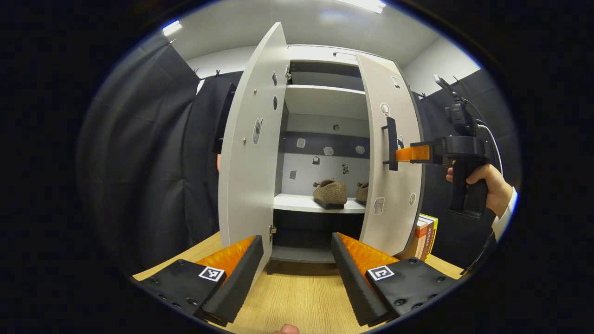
Distance from camera: which is greater, pixel (x=357, y=180) or pixel (x=199, y=241)?
Pixel (x=199, y=241), it's more distant.
Is it the case that pixel (x=318, y=133) is closer to the camera than pixel (x=327, y=210)?
No.
Estimate depth: pixel (x=225, y=185). (Unit: millimetres)
Roughly 196 mm.
